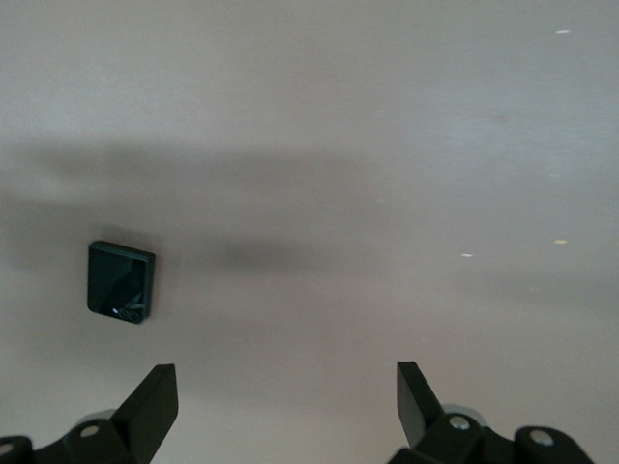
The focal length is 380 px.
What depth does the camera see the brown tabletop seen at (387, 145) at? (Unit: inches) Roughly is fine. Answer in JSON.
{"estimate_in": 14}

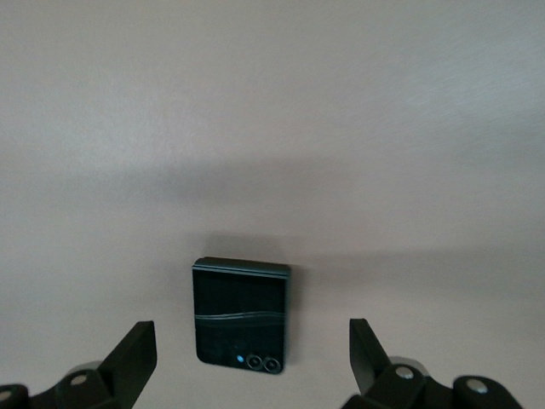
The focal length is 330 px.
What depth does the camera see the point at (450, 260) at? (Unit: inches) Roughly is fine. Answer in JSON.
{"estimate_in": 9}

